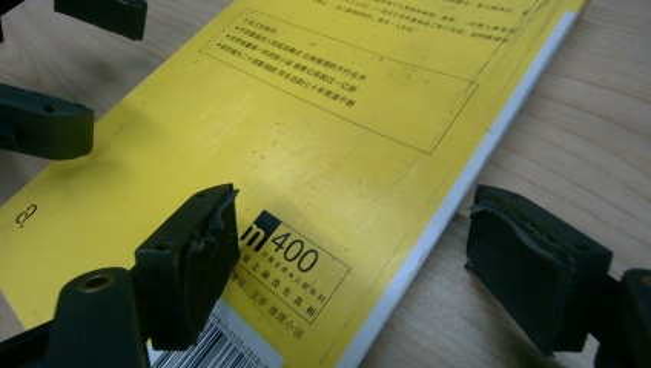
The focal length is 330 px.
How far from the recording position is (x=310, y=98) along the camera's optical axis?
0.131 m

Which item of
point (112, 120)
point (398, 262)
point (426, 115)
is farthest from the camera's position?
point (112, 120)

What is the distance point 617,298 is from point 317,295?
65 mm

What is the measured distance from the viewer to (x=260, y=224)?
10.5 centimetres

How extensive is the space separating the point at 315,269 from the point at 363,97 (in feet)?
0.217

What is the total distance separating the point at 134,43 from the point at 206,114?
0.129 m

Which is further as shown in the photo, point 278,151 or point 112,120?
point 112,120

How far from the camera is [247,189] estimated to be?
4.18 inches

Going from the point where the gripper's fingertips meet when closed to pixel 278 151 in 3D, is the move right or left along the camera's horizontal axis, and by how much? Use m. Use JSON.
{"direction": "left", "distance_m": 0.025}

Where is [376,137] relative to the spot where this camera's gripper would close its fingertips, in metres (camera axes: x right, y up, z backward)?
(0.009, 0.023, -0.003)

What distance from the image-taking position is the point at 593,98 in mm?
121

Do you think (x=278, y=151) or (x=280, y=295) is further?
(x=278, y=151)

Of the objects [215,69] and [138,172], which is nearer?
[138,172]

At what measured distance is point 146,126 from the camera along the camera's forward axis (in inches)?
5.49

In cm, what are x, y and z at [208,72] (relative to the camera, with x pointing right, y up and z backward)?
(-5.3, 5.1, -15.2)

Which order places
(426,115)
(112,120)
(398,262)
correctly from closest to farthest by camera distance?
(398,262) → (426,115) → (112,120)

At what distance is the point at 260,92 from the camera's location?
5.45 inches

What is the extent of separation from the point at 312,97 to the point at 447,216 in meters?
0.070

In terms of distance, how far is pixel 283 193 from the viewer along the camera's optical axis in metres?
0.113

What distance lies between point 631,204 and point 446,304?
0.064 m

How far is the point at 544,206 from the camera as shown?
0.106 m

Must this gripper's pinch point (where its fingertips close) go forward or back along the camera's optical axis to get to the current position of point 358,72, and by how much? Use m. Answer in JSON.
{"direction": "forward", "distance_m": 0.020}

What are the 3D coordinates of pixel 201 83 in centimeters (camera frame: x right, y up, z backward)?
(-5.5, 4.5, -14.9)

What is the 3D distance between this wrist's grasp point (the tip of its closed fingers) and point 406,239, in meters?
0.024

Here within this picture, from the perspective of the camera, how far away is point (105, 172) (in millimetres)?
121

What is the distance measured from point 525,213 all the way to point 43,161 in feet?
0.713

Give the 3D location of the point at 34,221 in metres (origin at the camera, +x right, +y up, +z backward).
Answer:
(-0.101, -0.013, -0.115)
